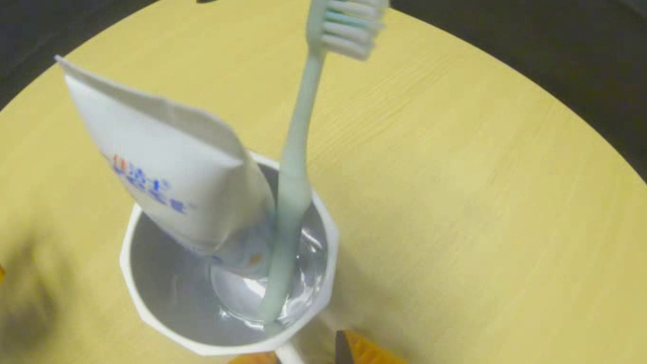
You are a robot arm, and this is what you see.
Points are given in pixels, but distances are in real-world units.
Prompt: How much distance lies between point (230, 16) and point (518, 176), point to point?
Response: 44.9 centimeters

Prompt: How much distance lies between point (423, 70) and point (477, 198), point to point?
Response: 17.8 centimeters

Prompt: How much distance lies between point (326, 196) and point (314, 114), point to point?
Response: 9.4 centimeters

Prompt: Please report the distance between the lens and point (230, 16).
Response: 38.8 centimeters

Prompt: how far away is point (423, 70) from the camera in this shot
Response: 31.1 centimeters

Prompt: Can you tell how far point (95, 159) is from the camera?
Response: 26.7 centimeters

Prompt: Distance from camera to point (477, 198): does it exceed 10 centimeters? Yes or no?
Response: yes

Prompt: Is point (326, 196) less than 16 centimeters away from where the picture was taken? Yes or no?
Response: no

